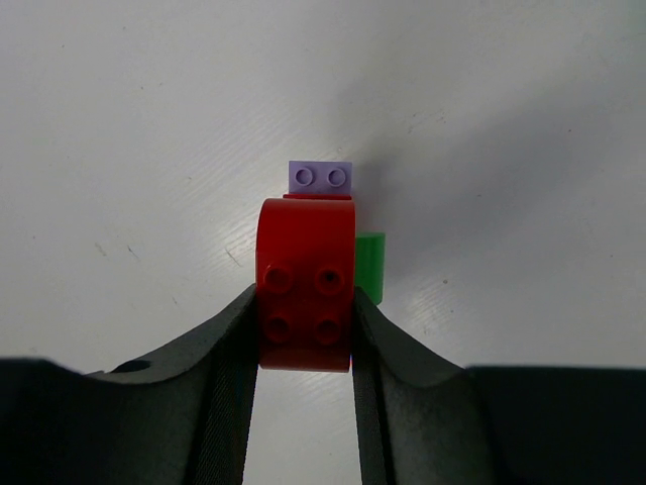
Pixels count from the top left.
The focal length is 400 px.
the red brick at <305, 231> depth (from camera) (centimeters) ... 13
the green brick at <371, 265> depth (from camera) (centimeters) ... 17
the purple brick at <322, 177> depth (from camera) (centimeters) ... 19
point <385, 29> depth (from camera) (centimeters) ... 26
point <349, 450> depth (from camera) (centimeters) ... 32
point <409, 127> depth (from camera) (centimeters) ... 27
